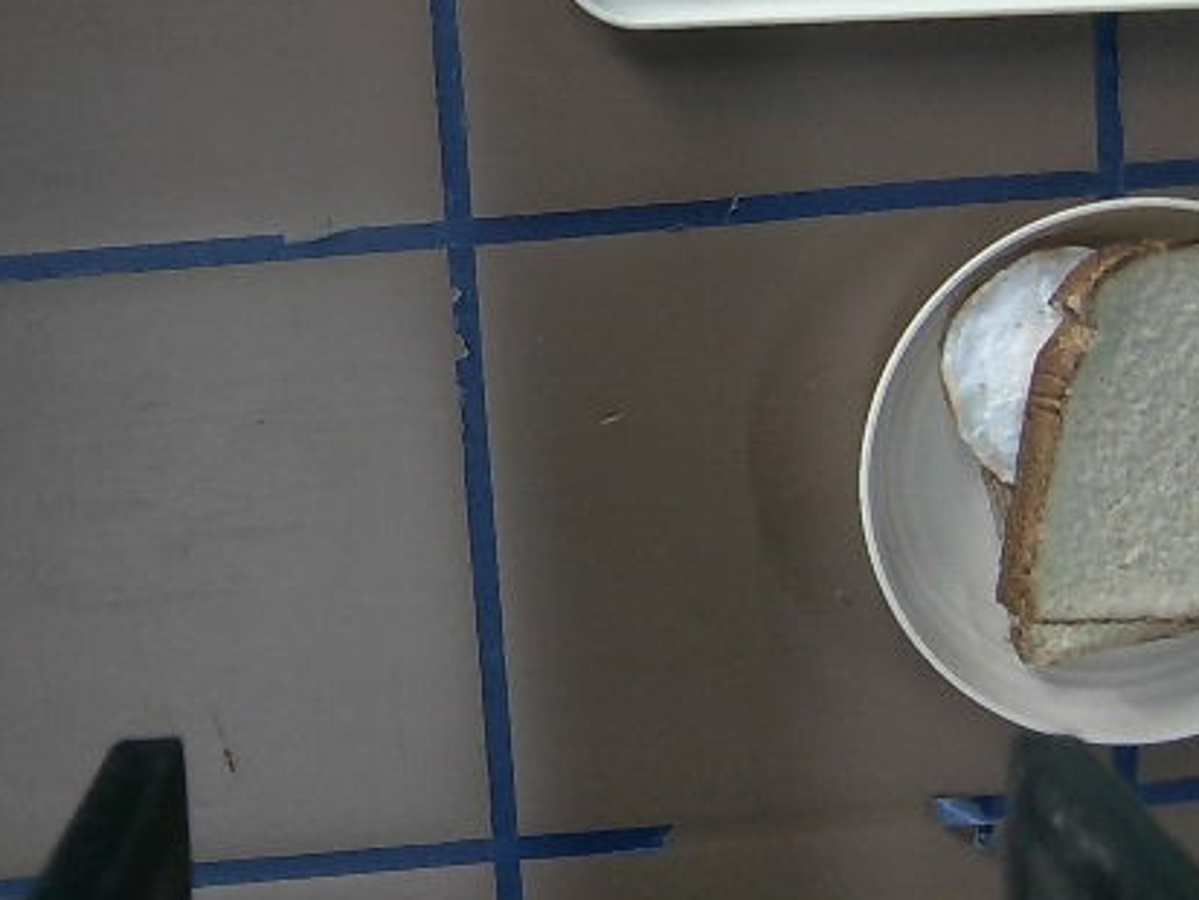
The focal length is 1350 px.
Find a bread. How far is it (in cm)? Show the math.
Position in the image: (1165, 416)
Endpoints: (1147, 618), (1169, 241)
Size in pixels = sqrt((1169 - 1147)^2 + (618 - 241)^2) = 378 px
Real size: about 13.3 cm
Distance = focal length * real size / size in pixels = 1350 * 13.3 / 378 = 47.5 cm
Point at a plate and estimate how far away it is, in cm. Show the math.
Position in the image: (1180, 689)
Endpoints: (1130, 198), (1130, 741)
Size in pixels = 741 - 198 = 543 px
Real size: about 20.0 cm
Distance = focal length * real size / size in pixels = 1350 * 20.0 / 543 = 49.7 cm
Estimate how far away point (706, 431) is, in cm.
50.2
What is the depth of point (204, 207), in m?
0.491
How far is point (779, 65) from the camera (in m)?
0.489
